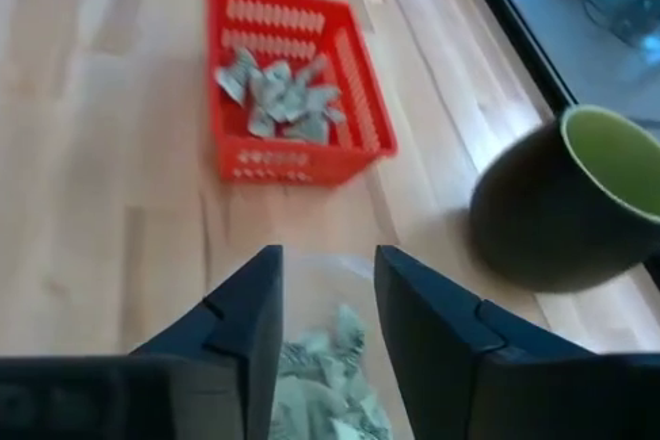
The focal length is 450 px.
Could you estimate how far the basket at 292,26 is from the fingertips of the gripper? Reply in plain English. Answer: Straight-line range from the fingertips to the basket at 292,26: 282 mm.
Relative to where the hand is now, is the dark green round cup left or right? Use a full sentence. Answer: The dark green round cup is positioned to the gripper's right.
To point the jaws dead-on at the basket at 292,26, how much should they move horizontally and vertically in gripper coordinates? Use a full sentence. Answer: Aligning the claw with the basket at 292,26 in the tool frame takes 15 mm left and 58 mm up.
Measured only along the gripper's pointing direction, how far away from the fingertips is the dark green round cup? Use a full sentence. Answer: The approach depth from the fingertips to the dark green round cup is about 121 mm.
